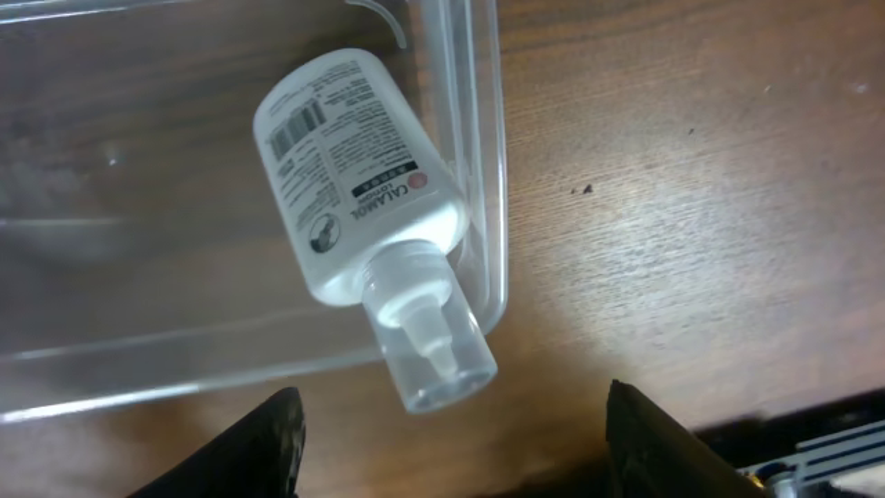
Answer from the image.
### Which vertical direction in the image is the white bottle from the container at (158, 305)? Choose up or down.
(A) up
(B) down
A

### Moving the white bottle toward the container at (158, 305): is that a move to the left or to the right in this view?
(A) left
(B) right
A

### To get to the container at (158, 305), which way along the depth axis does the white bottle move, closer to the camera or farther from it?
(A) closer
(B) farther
B

